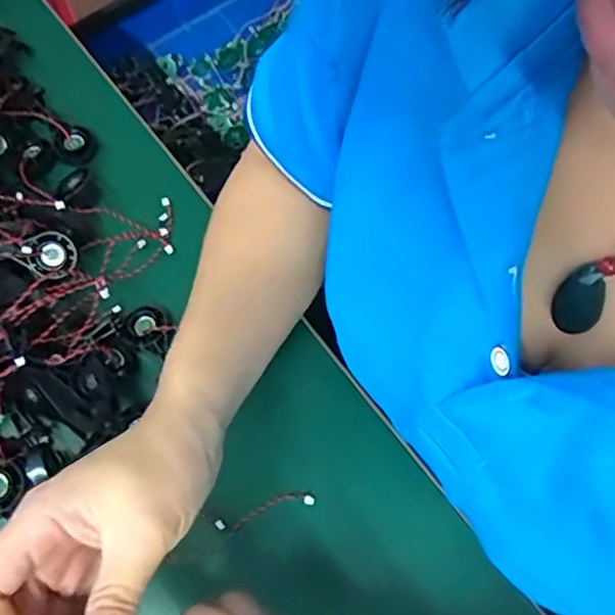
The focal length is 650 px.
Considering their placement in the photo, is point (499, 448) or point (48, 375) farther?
point (48, 375)

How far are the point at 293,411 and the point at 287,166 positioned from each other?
0.475 feet

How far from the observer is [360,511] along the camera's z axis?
38.1cm

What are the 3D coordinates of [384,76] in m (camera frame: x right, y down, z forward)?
(0.029, -0.088, 0.248)

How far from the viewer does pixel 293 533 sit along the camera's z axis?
1.222ft

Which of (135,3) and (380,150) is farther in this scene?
(135,3)

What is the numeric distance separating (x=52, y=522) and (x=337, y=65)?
0.733 ft

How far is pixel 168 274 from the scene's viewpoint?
43.3 cm

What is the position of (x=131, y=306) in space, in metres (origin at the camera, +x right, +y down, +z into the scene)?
(-0.114, 0.000, 0.419)

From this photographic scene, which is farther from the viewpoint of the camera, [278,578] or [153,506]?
[278,578]

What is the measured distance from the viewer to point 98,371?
38.9cm

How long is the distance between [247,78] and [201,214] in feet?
1.326

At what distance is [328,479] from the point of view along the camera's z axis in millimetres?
386

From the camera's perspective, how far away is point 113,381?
0.392m

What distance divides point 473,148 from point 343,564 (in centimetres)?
26.3

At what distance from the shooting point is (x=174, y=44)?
832 mm

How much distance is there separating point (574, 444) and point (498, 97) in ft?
0.371

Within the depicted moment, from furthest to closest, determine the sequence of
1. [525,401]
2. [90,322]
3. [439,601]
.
[90,322] > [439,601] > [525,401]

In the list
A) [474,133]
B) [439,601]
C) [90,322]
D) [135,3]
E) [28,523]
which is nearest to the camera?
[474,133]

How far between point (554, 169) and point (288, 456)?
24.5 cm

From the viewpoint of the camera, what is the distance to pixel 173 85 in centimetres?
77.8

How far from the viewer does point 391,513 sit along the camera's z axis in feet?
1.251

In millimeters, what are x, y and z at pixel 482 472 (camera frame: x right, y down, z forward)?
(67, 63, 247)
